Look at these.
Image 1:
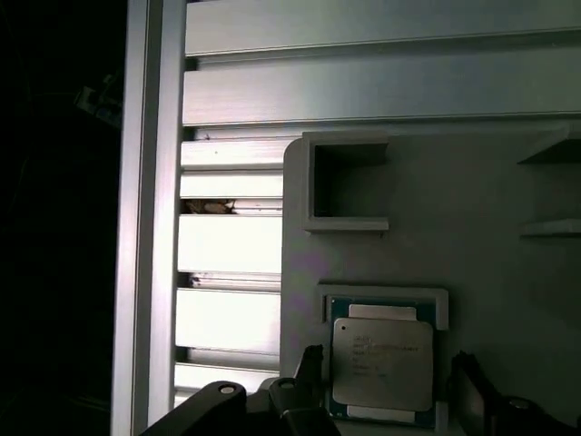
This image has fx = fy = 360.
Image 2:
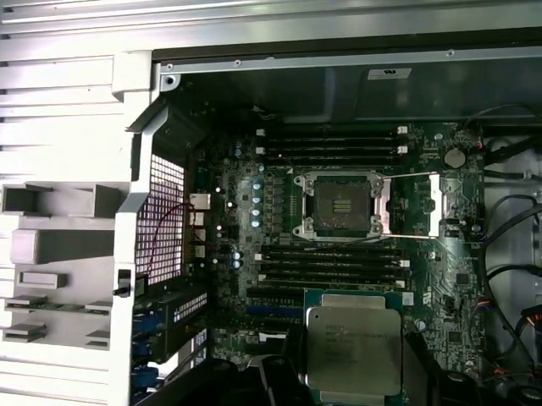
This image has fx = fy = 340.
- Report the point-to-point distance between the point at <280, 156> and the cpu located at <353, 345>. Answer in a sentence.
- Measured point to point, the point at <280, 156> and the cpu located at <353, 345> are 245 mm apart.
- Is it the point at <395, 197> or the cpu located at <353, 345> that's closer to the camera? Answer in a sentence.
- The point at <395, 197> and the cpu located at <353, 345> differ in depth, and the closer of them is the cpu located at <353, 345>.
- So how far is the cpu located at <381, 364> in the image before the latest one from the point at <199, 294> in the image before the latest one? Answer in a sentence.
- As the crow flies, the cpu located at <381, 364> in the image before the latest one to the point at <199, 294> in the image before the latest one is 98 mm.
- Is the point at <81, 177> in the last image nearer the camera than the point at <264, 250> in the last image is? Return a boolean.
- False
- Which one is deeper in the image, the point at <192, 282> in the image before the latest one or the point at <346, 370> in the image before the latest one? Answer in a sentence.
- Of the point at <346, 370> in the image before the latest one and the point at <192, 282> in the image before the latest one, the more remote from the camera is the point at <192, 282> in the image before the latest one.
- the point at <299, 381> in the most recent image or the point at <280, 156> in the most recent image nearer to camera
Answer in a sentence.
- Of the two, the point at <299, 381> in the most recent image and the point at <280, 156> in the most recent image, the one nearest the camera is the point at <299, 381> in the most recent image.
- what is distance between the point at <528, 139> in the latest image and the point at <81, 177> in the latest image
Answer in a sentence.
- The point at <528, 139> in the latest image and the point at <81, 177> in the latest image sit about 497 mm from each other.
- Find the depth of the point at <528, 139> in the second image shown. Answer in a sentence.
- The estimated depth of the point at <528, 139> in the second image shown from the camera is 329 mm.
